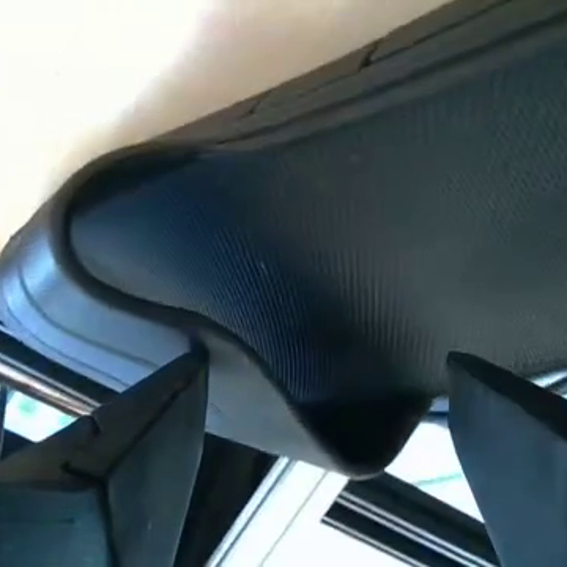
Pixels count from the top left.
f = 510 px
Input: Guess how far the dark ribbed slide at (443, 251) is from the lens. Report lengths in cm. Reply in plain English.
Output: It's about 11.1 cm away.
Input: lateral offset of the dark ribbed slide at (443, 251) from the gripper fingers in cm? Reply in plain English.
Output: Maybe 2.3 cm right.
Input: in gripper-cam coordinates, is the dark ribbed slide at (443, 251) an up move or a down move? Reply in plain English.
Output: That's a move up.
